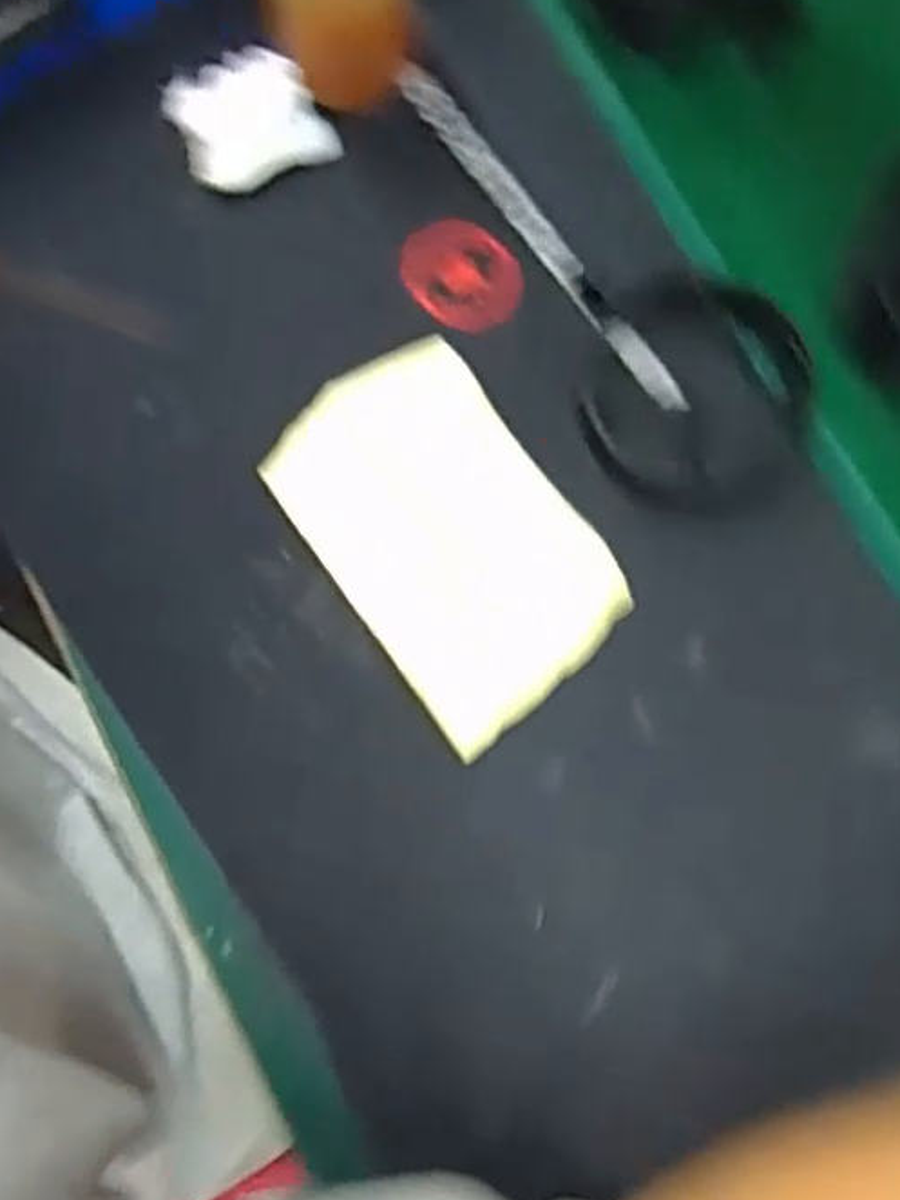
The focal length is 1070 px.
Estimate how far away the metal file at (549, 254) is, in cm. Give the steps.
Edge pixels: (405, 68), (684, 413)
True size ≈ 21.0 cm
Size in pixels = √((684 - 405)² + (413 - 68)²) = 444 px
Distance from the camera = focal length × true size / size in pixels = 1070 × 21.0 / 444 = 50.6 cm
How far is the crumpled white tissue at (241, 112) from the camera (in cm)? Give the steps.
Edge pixels: (188, 168), (318, 108)
True size ≈ 6.8 cm
Size in pixels = √((318 - 188)² + (168 - 108)²) = 143 px
Distance from the camera = focal length × true size / size in pixels = 1070 × 6.8 / 143 = 50.9 cm
